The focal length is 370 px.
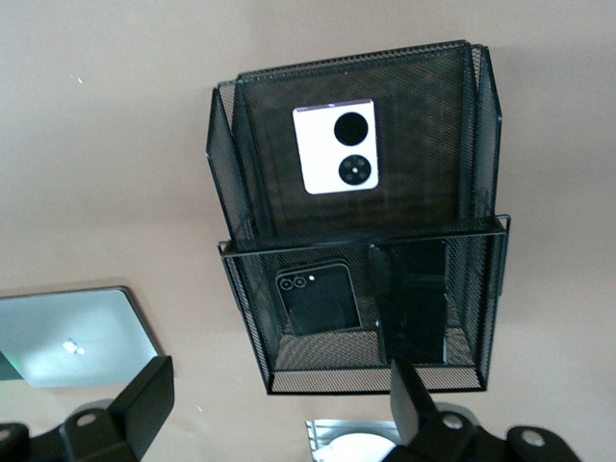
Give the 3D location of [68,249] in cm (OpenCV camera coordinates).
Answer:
(-36.4, 2.6, 55.6)

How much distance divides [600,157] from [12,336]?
3.053 feet

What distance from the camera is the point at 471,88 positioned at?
0.364 m

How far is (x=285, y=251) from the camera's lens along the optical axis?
343 millimetres

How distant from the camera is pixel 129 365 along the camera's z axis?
2.174ft

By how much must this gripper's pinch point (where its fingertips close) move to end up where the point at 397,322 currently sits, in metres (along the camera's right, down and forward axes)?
(0.099, 0.033, 0.217)

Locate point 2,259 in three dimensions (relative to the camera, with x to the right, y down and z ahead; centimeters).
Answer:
(-48.5, 4.2, 58.0)

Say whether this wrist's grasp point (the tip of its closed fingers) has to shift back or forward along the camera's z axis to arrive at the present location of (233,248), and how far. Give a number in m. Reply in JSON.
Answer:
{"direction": "forward", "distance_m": 0.180}

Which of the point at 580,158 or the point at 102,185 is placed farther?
the point at 102,185

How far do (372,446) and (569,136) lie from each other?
589 millimetres

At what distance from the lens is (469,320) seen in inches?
16.56

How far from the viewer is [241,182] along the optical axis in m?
0.397

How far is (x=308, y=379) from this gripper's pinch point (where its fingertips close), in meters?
0.302

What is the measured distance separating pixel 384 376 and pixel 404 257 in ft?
0.549

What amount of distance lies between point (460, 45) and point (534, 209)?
8.48 inches

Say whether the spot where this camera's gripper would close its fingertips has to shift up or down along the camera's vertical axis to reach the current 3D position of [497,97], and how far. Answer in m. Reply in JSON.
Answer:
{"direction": "up", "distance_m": 0.165}

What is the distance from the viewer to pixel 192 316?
0.598 metres

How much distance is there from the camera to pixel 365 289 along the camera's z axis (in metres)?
0.364

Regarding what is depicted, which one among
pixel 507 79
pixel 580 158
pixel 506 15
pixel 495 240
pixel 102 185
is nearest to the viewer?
pixel 495 240

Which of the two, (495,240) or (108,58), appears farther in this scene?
(108,58)

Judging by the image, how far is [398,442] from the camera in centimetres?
67.9

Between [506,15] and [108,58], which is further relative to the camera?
[108,58]

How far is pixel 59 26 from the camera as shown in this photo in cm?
40.3

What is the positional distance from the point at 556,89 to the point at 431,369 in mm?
329

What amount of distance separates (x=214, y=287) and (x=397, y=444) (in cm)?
45.6

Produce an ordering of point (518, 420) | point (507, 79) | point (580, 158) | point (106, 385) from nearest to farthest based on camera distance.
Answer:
1. point (507, 79)
2. point (580, 158)
3. point (518, 420)
4. point (106, 385)

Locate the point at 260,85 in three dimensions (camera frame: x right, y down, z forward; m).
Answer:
(-0.055, -0.162, 0.409)
